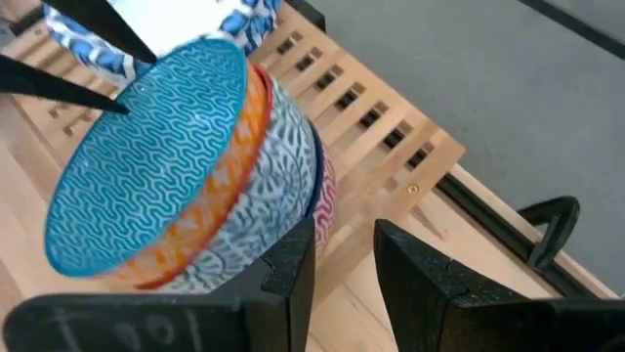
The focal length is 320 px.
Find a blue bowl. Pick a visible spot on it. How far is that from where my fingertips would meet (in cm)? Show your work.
Where the fingertips would meet: pixel (349, 231), depth ≈ 10.9 cm
Blue bowl: pixel (148, 152), depth ≈ 15.5 cm
Ahead = object depth - fingertip depth = 15.5 - 10.9 = 4.6 cm
Right of the fingertips ≈ -9.4 cm
Down from the fingertips ≈ -3.1 cm
Distance = √(ahead² + right² + down²) = √(4.6² + (-9.4)² + (-3.1)²) = 10.9 cm
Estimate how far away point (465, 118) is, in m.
1.23
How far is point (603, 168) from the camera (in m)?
1.13
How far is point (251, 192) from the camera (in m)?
0.13
